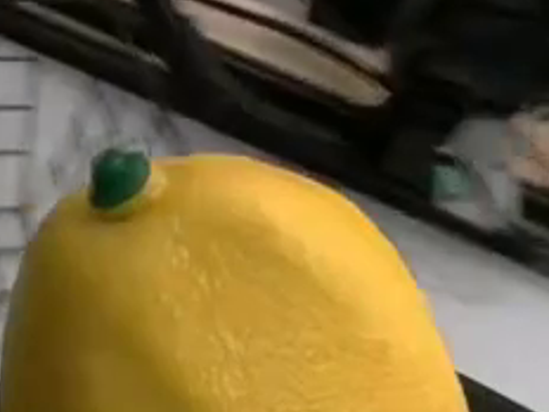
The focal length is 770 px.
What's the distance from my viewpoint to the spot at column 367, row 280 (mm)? 81 mm
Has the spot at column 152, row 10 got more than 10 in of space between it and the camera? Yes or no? yes
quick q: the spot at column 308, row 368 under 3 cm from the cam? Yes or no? no
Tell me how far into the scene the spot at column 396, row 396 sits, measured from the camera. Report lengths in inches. 3.0 in
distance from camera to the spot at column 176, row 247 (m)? 0.076 m
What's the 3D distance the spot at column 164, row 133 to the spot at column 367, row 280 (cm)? 43.5 cm
